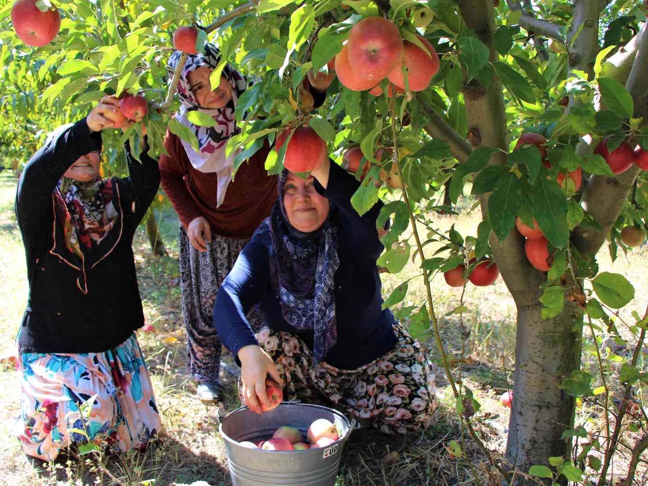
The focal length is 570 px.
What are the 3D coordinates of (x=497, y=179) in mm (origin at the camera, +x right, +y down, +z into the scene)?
(328, -120, 1089)

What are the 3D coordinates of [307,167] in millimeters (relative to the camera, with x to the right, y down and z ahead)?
(-37, -171, 1302)

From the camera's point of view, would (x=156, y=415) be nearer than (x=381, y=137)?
No

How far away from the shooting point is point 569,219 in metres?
1.20

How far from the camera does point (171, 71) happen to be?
2.11 m

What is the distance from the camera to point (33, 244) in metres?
2.26

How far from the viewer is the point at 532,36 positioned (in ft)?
6.11

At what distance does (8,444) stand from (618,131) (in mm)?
2547

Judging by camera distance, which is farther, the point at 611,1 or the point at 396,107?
the point at 611,1

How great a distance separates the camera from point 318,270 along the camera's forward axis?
2144 mm

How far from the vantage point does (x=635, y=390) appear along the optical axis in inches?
102

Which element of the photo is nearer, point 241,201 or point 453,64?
point 453,64

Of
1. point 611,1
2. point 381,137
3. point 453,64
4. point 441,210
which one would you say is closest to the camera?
point 453,64

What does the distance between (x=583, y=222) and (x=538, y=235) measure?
98 mm

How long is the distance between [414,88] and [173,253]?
620cm

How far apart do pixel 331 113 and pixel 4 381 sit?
8.78 feet

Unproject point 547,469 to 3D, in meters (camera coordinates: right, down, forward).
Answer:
(0.49, 0.50, 1.26)

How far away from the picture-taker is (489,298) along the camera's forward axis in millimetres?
4320

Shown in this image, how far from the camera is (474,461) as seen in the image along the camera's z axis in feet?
6.82

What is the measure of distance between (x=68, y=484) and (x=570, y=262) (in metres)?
1.82

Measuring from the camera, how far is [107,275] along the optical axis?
2.39m

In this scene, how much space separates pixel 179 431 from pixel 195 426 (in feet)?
0.24

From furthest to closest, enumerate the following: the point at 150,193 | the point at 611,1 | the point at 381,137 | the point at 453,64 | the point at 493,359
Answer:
the point at 493,359 > the point at 150,193 > the point at 611,1 > the point at 381,137 > the point at 453,64
